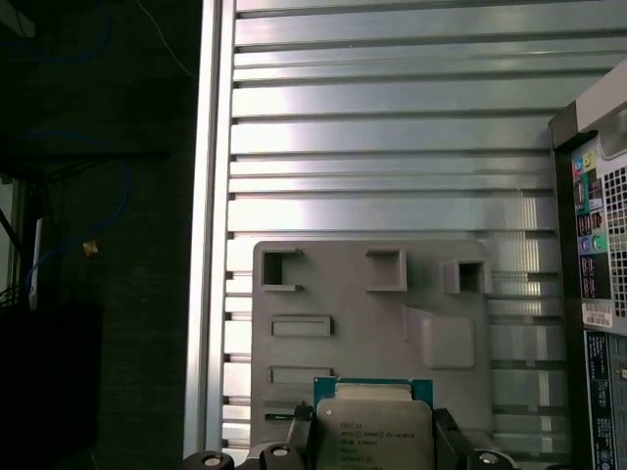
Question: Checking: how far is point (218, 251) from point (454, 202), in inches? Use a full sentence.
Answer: Taking depth into account, point (218, 251) and point (454, 202) are 9.2 inches apart.

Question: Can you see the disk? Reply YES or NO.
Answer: NO.

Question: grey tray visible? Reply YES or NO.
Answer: YES.

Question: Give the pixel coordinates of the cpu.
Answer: (372, 435)

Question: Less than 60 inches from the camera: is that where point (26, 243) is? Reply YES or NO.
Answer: YES.

